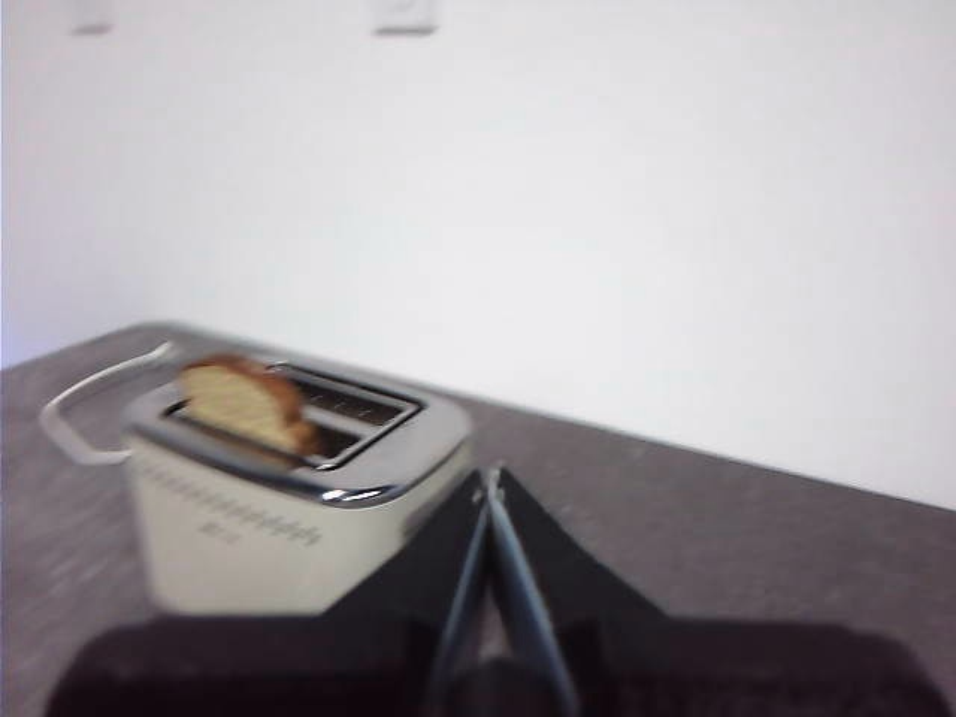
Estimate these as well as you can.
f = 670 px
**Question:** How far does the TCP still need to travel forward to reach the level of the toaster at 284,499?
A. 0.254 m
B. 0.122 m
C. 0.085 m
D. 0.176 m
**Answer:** A

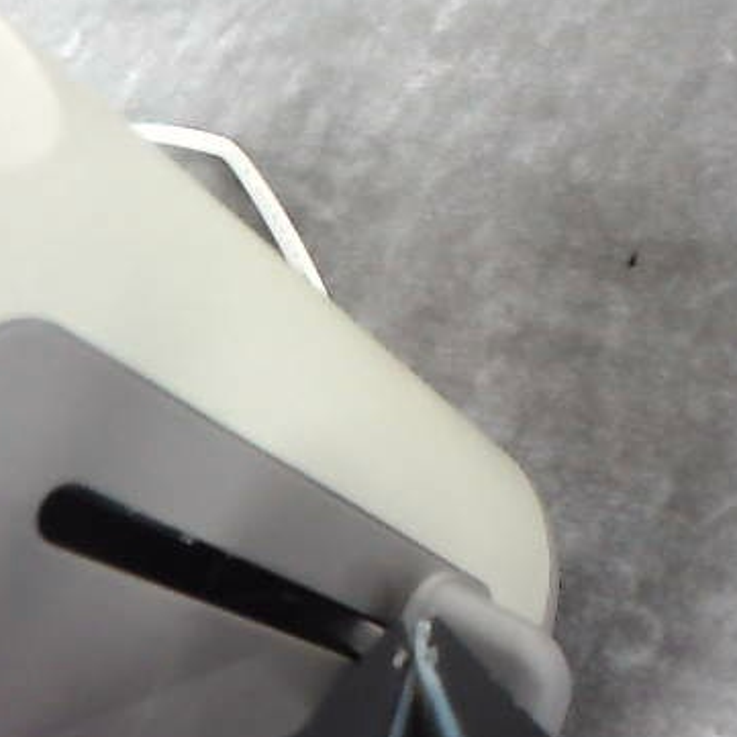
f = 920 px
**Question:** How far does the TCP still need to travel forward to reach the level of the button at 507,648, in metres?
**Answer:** 0.021 m.

